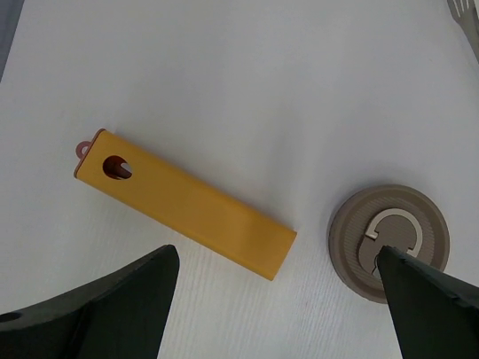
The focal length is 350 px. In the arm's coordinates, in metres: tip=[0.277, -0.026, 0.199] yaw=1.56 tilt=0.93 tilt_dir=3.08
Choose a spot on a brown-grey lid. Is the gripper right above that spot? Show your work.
Brown-grey lid: pixel (361, 208)
Spot straight below the gripper: (268, 244)
Error right in the image ~ 0.089 m
Error up in the image ~ 0.035 m
Image right, in the arm's axes = (cos(yaw), sin(yaw)) = (cos(1.56), sin(1.56)) = (0.011, 1.000)
Image up, in the arm's axes = (-sin(yaw), cos(yaw)) = (-1.000, 0.011)
Move = error right * image right + error up * image up = 0.089 * (0.011, 1.000) + 0.035 * (-1.000, 0.011) = (-0.034, 0.089) m
Goal = tip + move = (0.277, -0.026) + (-0.034, 0.089) = (0.243, 0.063) m
Length of the move = sqrt((-0.034)**2 + 0.089**2) = 0.095 m
Lined up (within 0.02 m)? 0.095 >= 0.02, so no
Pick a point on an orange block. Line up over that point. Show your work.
Orange block: pixel (148, 184)
Spot straight below the gripper: (268, 244)
Error right in the image ~ -0.107 m
Error up in the image ~ 0.051 m
Image right, in the arm's axes = (cos(yaw), sin(yaw)) = (cos(1.56), sin(1.56)) = (0.011, 1.000)
Image up, in the arm's axes = (-sin(yaw), cos(yaw)) = (-1.000, 0.011)
Move = error right * image right + error up * image up = -0.107 * (0.011, 1.000) + 0.051 * (-1.000, 0.011) = (-0.052, -0.106) m
Goal = tip + move = (0.277, -0.026) + (-0.052, -0.106) = (0.225, -0.132) m
Length of the move = sqrt((-0.052)**2 + (-0.106)**2) = 0.118 m
Lined up to begin with (within 0.02 m)? 0.118 >= 0.02, so no
